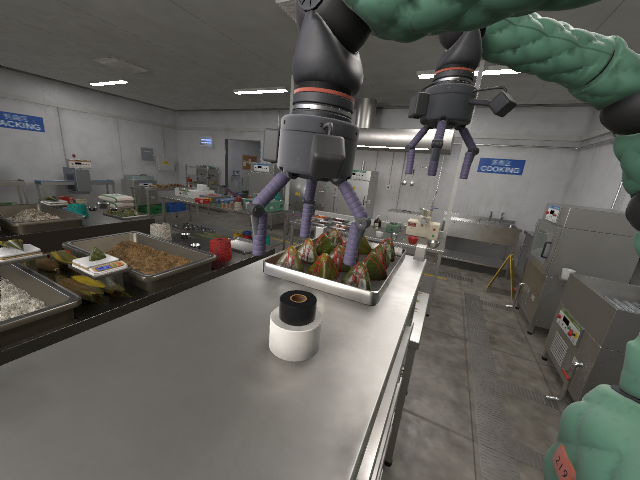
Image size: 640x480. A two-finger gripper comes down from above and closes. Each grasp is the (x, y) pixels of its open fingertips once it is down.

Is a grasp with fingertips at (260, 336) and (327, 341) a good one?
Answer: No

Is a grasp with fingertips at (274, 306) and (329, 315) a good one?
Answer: Yes

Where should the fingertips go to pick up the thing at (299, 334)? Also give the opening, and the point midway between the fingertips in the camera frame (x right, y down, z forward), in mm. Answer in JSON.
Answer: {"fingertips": [[268, 321], [326, 315]], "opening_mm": 89, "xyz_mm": [-32, 118, 394]}

